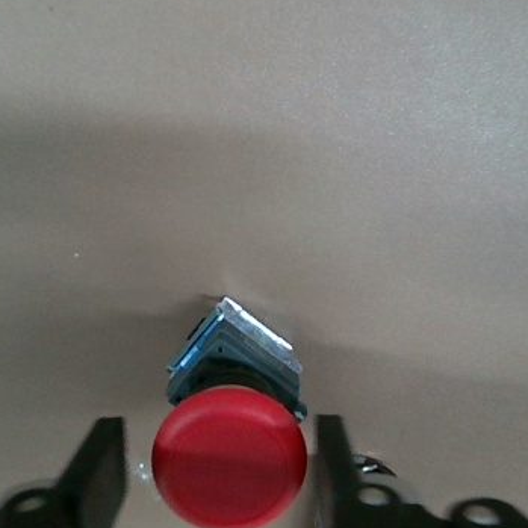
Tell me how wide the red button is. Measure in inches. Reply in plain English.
The red button has a width of 1.4 inches.

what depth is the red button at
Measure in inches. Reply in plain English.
From the viewpoint of this photo, the red button is 5.4 inches away.

